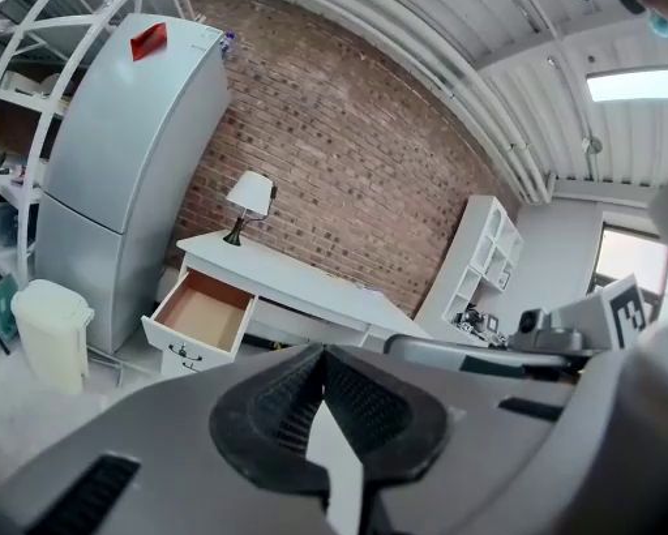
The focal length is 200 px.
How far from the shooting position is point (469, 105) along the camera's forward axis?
1245 mm

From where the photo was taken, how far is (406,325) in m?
1.03

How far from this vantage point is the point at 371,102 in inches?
47.41

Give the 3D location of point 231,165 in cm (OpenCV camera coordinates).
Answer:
(-65.0, -64.4, 105.9)

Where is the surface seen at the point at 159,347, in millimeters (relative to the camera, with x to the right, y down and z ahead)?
(-601, 300, 534)

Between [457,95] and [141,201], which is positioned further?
[457,95]

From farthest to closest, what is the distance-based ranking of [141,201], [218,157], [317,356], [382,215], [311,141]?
[382,215] → [311,141] → [218,157] → [141,201] → [317,356]

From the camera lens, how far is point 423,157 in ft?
4.87

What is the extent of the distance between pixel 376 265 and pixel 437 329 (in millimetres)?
808

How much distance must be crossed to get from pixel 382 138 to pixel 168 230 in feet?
5.35

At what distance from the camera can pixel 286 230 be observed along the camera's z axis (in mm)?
1303

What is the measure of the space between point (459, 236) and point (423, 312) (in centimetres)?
80.5

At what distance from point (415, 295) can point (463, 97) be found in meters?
1.89

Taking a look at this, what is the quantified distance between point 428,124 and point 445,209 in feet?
2.63

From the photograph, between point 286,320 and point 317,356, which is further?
point 286,320

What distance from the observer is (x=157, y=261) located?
93.9cm

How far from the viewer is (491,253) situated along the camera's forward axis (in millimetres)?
1642

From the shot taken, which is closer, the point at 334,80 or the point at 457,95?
the point at 334,80

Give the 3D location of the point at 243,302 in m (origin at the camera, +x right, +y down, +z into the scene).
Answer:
(-0.390, 0.156, 0.807)

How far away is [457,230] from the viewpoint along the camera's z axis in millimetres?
1836

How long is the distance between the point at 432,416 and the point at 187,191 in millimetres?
1455

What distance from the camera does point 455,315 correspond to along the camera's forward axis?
165.2 cm

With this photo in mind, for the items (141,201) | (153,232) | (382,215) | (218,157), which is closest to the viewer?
(141,201)
